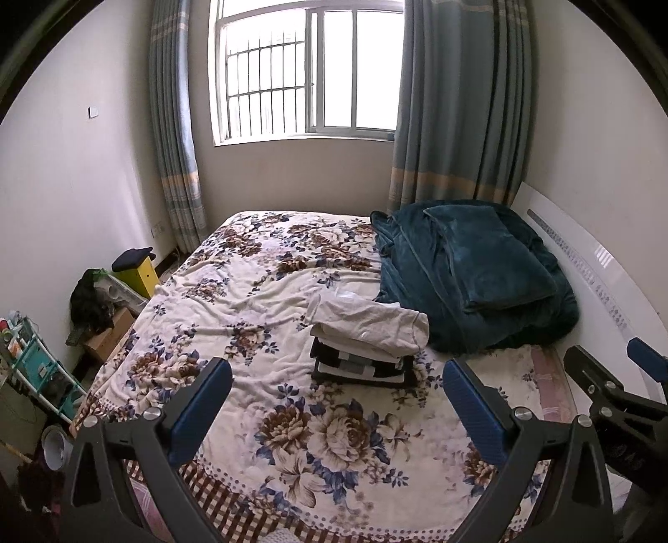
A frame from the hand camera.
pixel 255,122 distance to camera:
1.6 metres.
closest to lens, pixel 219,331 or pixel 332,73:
Pixel 219,331.
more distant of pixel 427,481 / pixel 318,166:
Pixel 318,166.
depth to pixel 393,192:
1.5 metres.
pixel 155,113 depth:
1.2 metres.
